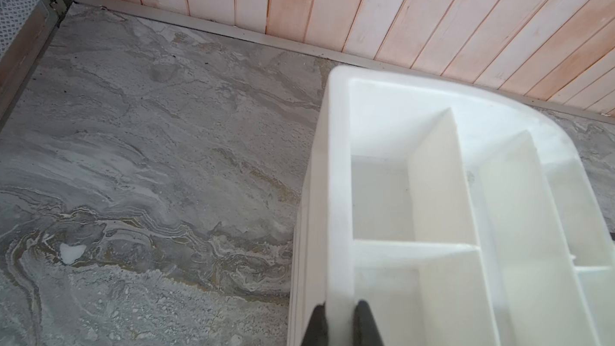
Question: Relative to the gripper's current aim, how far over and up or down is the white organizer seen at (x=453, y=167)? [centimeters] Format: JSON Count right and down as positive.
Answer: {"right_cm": 5.9, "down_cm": -1.2}

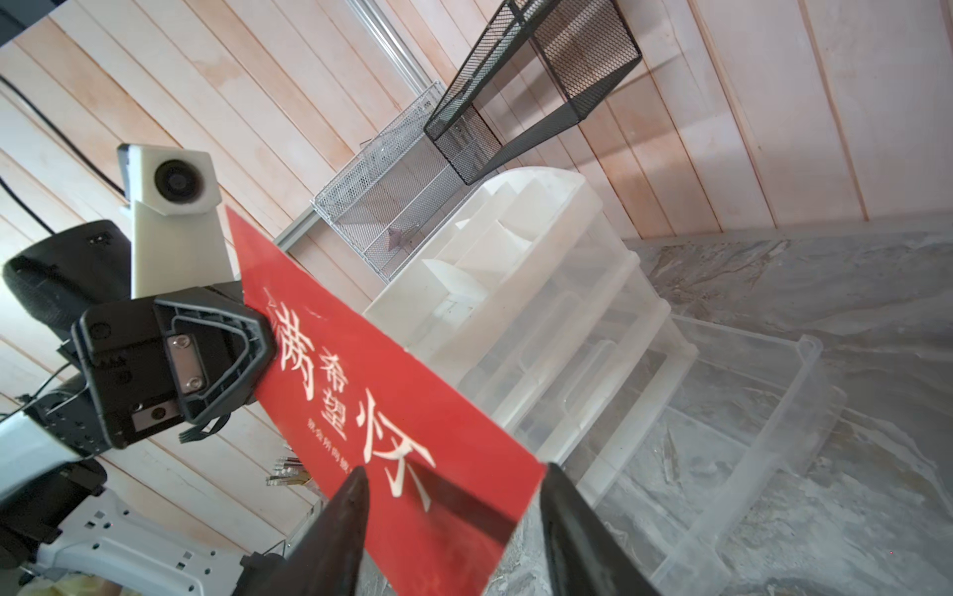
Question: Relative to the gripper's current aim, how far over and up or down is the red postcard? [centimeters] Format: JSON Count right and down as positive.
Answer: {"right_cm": -3.3, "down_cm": -0.8}

